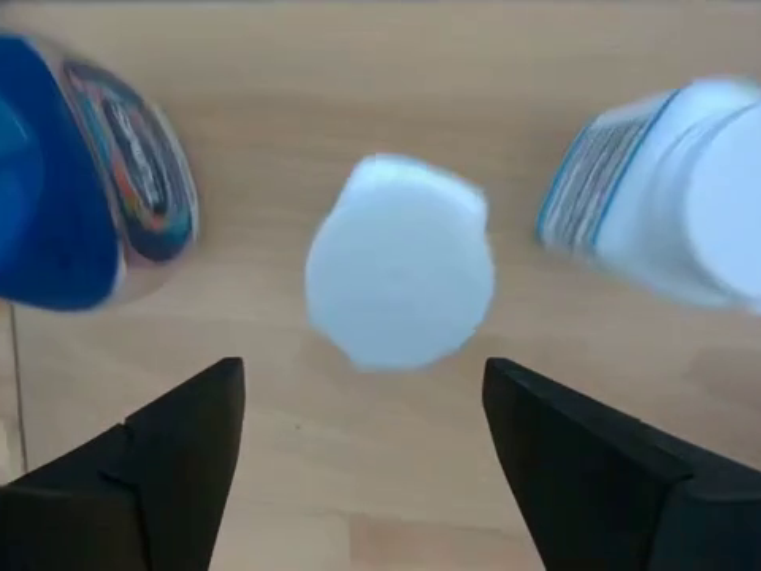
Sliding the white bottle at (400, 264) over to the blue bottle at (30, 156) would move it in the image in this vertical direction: up.
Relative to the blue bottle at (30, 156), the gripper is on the right.
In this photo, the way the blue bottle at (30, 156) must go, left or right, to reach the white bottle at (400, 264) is right.
